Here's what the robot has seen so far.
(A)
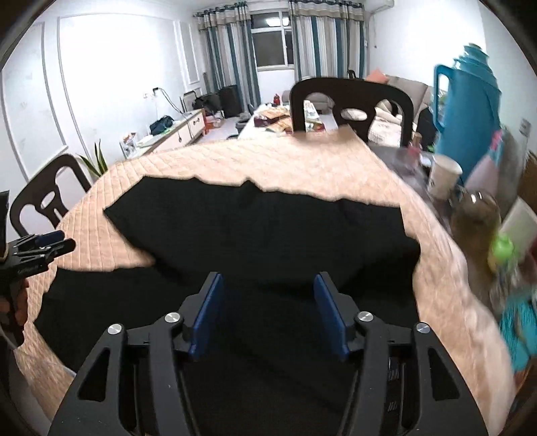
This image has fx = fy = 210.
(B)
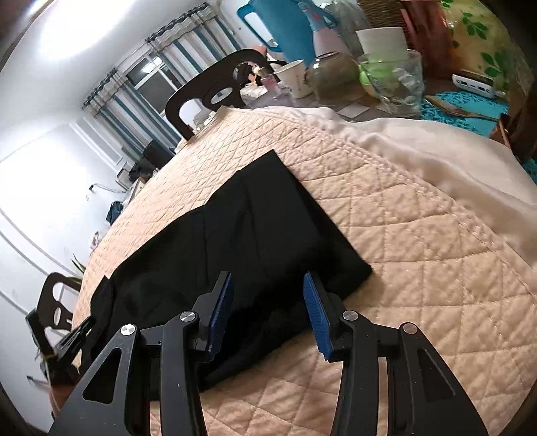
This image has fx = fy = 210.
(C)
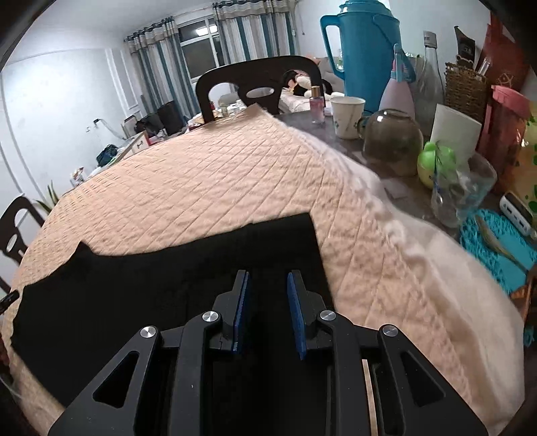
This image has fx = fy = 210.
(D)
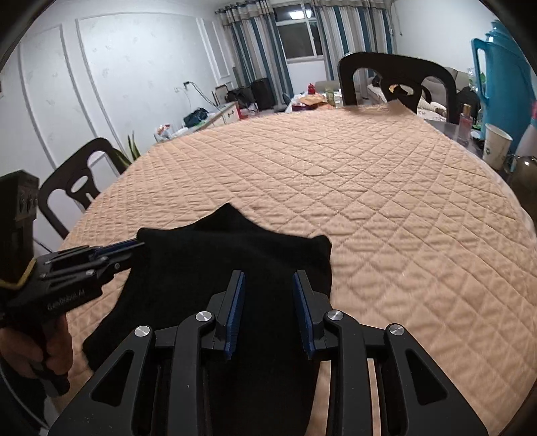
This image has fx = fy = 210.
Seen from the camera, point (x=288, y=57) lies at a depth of 120 inches.
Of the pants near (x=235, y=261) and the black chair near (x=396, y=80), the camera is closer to the pants.
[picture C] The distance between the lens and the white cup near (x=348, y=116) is 13 inches.
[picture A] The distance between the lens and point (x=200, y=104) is 118 inches.
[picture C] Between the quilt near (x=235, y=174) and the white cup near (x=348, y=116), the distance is 9 inches.
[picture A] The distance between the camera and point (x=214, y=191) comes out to 14 inches.
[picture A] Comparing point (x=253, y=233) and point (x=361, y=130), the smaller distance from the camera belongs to point (x=253, y=233).
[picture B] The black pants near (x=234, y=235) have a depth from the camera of 7 inches.
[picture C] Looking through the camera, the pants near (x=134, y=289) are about 6 inches away.
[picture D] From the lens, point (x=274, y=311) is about 5 inches away.
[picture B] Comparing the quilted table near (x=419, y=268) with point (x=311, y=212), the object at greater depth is point (x=311, y=212).
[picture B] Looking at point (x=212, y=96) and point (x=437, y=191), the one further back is point (x=212, y=96).
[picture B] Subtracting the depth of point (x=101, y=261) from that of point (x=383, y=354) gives -17 inches.
